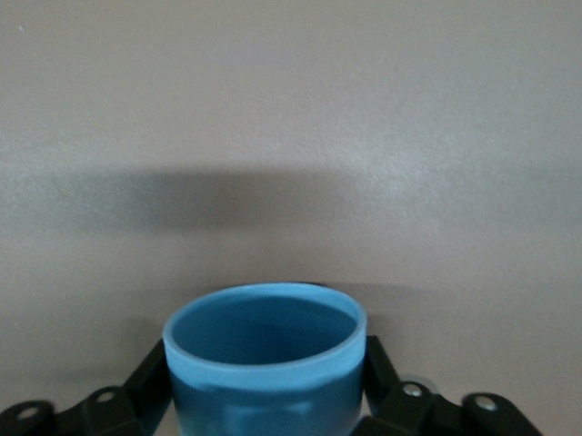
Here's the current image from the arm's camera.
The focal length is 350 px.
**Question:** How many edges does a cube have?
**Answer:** A cube has twelve edges.

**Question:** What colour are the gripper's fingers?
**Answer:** The gripper's fingers are black.

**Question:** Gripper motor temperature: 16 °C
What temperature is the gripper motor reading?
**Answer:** 16 °C

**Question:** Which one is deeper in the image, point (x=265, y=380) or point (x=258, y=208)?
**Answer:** Point (x=258, y=208)

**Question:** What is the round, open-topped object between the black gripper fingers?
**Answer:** It is a cup.

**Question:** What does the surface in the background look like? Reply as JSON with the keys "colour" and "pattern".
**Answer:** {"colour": "grey", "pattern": "plain"}

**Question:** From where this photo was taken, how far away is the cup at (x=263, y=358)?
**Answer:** About 16.8cm

